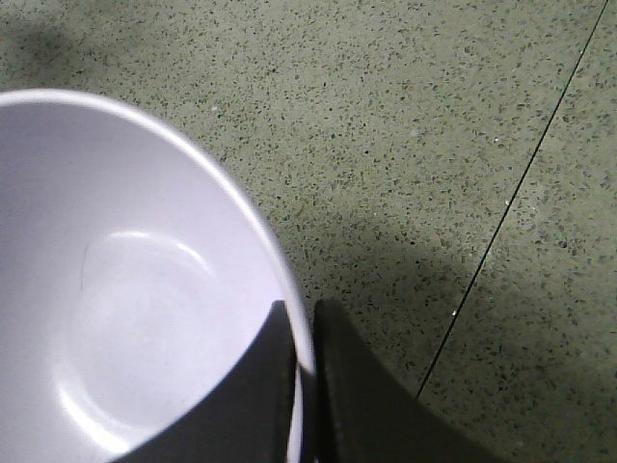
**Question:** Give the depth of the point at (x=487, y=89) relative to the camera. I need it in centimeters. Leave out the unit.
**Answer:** 26.8

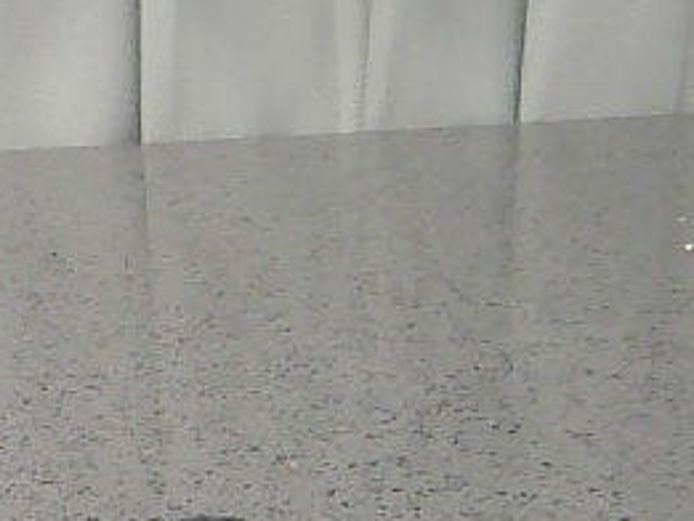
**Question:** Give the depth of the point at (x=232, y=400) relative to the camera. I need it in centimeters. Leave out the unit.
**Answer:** 44.5

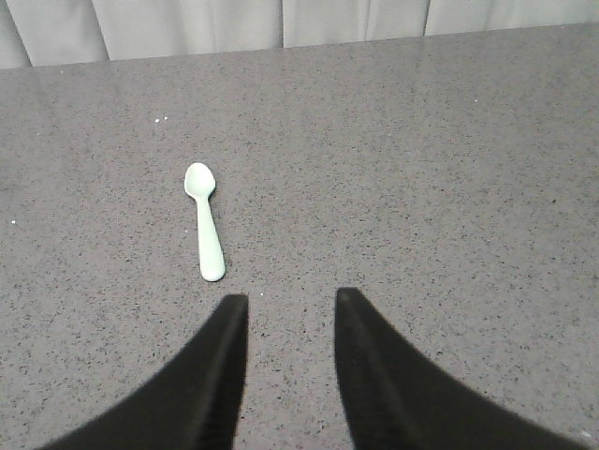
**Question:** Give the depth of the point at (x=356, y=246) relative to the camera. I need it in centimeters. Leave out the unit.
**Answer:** 43.7

